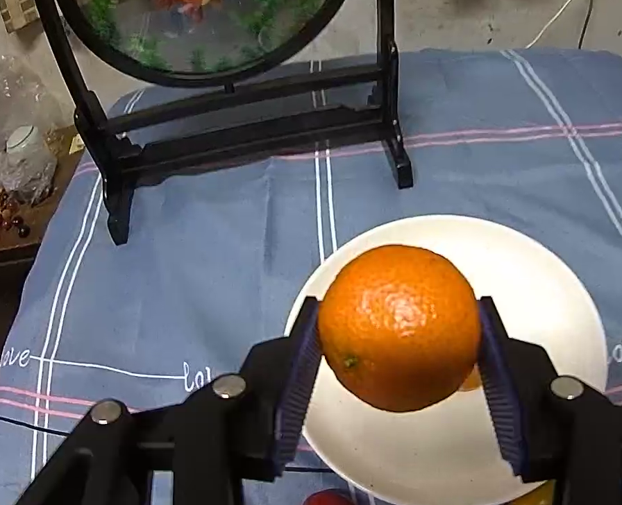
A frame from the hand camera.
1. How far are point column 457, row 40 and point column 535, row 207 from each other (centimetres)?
83 centimetres
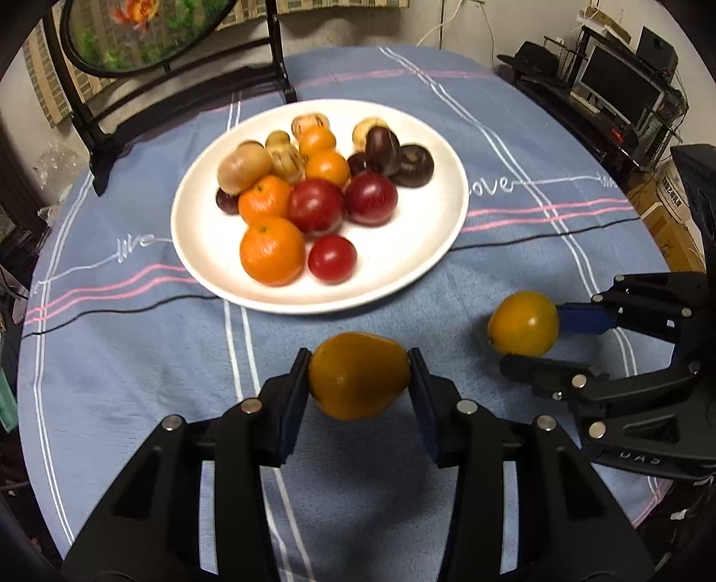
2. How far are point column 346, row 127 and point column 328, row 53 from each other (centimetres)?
34 centimetres
